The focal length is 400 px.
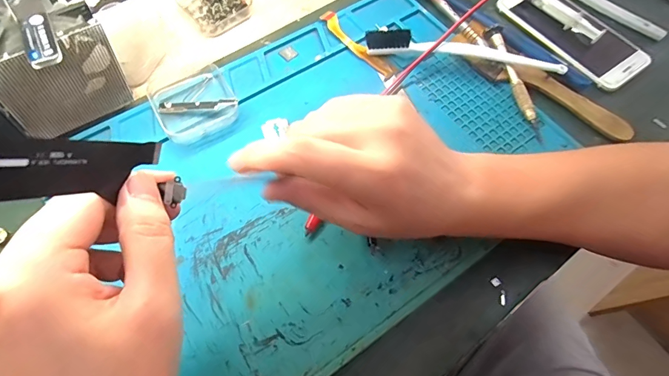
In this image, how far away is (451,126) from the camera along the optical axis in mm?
346

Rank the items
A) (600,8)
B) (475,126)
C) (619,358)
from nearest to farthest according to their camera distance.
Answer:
1. (475,126)
2. (600,8)
3. (619,358)

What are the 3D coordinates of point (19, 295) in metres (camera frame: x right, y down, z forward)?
(-0.106, 0.036, 0.124)

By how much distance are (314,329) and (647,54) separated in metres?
0.395

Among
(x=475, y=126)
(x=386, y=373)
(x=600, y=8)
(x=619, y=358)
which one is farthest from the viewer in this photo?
(x=619, y=358)

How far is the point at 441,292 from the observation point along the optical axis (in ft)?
0.945

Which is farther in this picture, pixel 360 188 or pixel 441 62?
pixel 441 62

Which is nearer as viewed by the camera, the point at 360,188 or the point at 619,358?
the point at 360,188

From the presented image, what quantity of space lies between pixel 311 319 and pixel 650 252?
22.7 cm

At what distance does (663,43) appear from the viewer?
0.417 m

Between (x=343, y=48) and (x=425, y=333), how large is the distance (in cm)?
24.6

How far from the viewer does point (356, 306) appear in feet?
0.903

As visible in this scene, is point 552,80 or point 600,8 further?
point 600,8

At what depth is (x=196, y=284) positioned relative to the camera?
0.265 m

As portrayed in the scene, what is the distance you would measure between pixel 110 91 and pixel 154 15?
105mm

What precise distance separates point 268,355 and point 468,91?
27.2cm

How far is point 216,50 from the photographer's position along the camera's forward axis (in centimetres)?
35.7

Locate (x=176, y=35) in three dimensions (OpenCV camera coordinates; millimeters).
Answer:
(-149, -143, 351)

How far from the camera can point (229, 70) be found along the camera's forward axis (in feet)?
1.104

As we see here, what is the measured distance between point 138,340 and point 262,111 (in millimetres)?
225

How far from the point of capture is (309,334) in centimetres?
26.3

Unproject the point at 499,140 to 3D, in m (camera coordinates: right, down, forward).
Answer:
(0.133, -0.040, 0.347)

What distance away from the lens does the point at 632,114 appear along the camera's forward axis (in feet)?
1.243
